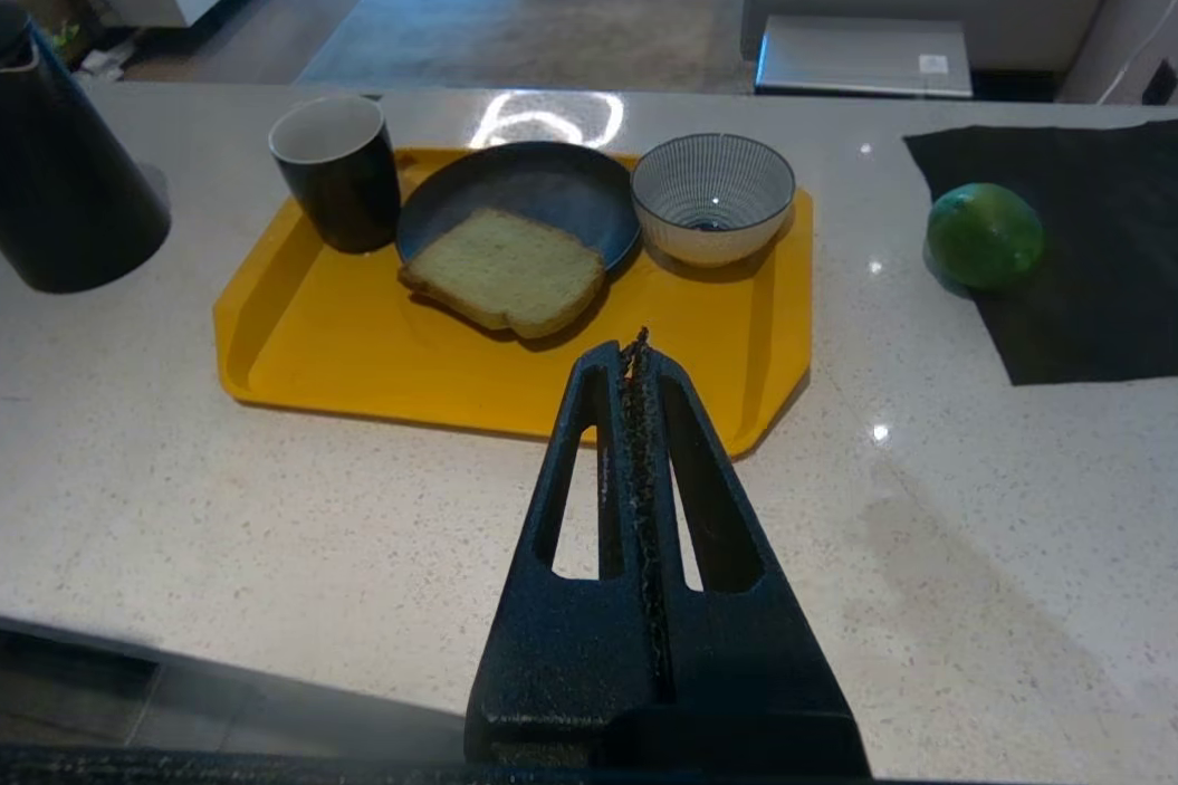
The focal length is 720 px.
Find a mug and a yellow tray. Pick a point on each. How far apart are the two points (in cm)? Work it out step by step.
Mug: at (316, 126), depth ≈ 58.1 cm
Yellow tray: at (332, 344), depth ≈ 54.9 cm
Offset across the image ≈ 18.0 cm
Depth offset = 58.1 - 54.9 = 3.2 cm
Distance = sqrt(offset across the image^2 + depth offset^2) = sqrt(18.0^2 + 3.2^2) = 18.3 cm
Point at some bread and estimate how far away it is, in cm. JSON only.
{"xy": [505, 269], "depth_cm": 53.2}
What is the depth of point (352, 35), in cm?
256.4
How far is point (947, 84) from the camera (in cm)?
163.2
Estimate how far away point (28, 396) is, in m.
0.550
